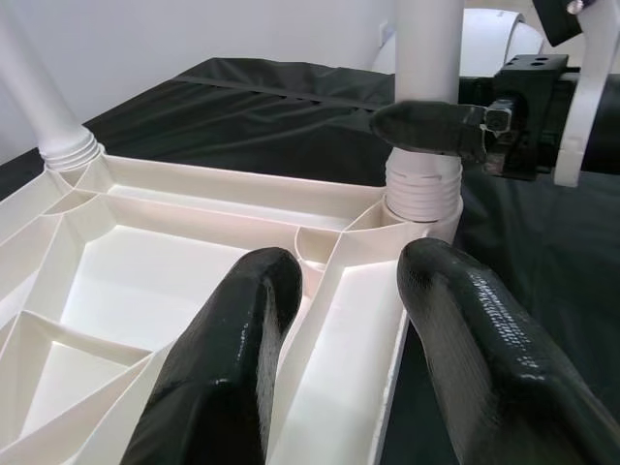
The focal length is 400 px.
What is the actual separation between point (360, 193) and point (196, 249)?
0.128 metres

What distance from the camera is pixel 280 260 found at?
0.088m

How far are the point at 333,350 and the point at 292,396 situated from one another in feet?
0.109

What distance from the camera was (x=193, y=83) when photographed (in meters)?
0.571

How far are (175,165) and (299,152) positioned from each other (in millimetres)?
119

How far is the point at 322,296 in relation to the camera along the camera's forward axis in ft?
0.752

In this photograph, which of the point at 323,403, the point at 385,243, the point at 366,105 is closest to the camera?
the point at 323,403

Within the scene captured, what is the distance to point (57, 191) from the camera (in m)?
0.350

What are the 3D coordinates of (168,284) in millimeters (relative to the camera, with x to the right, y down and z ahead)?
(-98, 35, 268)

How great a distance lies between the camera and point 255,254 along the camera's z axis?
0.091 m

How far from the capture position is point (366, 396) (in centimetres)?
19.3

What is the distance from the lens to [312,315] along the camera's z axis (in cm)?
22.1

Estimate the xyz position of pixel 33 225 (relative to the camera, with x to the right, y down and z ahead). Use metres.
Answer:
(-0.205, -0.005, 0.288)

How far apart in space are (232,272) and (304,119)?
0.396m

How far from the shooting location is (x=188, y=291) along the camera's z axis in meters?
0.261

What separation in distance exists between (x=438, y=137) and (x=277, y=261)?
6.22 inches

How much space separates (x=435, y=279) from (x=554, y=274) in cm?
23.2

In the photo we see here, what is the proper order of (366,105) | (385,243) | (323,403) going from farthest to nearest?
(366,105), (385,243), (323,403)

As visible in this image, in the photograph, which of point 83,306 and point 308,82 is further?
point 308,82

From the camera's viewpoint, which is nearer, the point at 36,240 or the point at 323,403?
the point at 323,403

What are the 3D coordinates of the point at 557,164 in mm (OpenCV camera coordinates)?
(120, -33, 193)

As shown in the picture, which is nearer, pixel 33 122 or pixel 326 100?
pixel 33 122

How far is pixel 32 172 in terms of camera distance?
0.376 m
